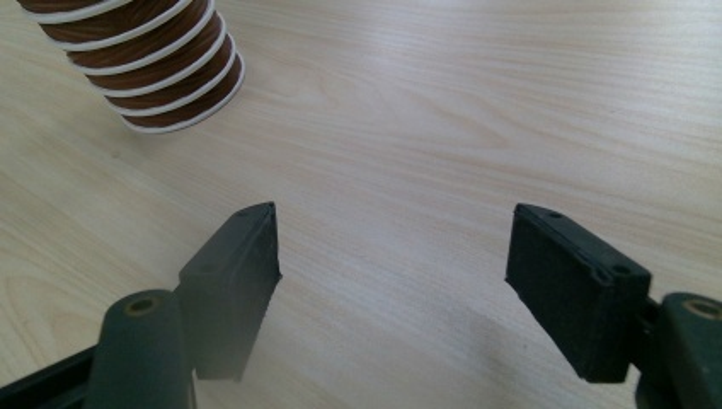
Q: How much distance separates the camera from point 402,334 (cm)?
A: The estimated depth of point 402,334 from the camera is 13.6 cm.
Q: What is the distance between the camera and point 460,276 (cm)?
A: Along the camera's viewing axis, point 460,276 is 14.5 cm out.
Q: How far away from the viewer does point 24,72 sit (cm)?
A: The distance from the camera to point 24,72 is 30.4 cm.
Q: the depth at point 618,150 (cm)?
A: Point 618,150 appears at a camera distance of 16.5 cm.
Q: Depth to point 566,244, please. Use cm.
A: Point 566,244 appears at a camera distance of 7.8 cm.
